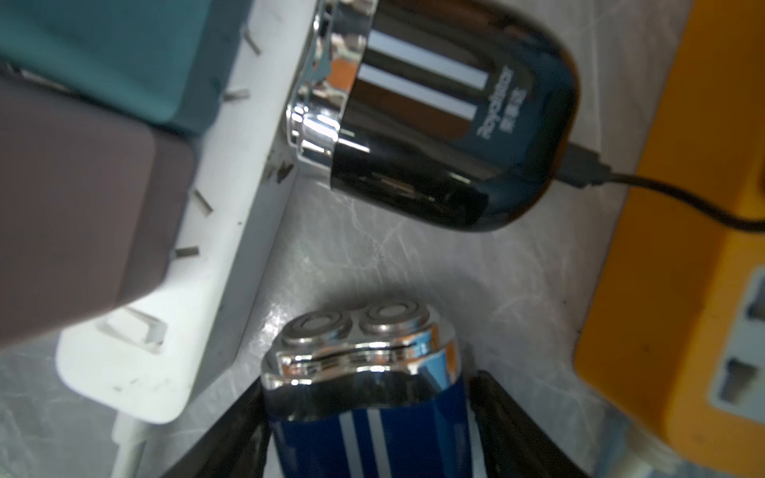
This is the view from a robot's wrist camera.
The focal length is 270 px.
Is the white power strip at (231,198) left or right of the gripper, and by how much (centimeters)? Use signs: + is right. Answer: -3.9
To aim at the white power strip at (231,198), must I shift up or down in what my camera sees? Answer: up
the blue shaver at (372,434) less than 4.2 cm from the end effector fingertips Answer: Yes.
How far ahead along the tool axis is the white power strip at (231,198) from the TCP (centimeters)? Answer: 0.6
